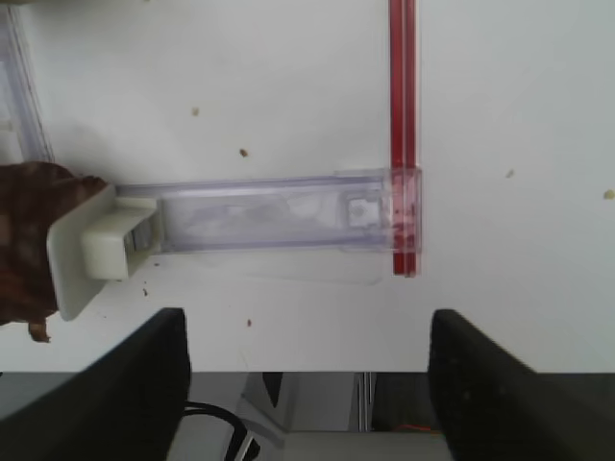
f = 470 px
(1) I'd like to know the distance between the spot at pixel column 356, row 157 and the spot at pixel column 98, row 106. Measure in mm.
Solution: 115 mm.
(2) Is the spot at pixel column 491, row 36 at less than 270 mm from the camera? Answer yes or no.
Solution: Yes.
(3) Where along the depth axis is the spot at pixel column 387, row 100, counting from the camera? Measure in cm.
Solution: 19.4 cm.
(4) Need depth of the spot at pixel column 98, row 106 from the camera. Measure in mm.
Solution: 206 mm.
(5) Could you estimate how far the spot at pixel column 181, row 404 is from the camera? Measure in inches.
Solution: 4.4 in.
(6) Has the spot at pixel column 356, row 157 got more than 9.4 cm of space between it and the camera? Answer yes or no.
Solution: Yes.
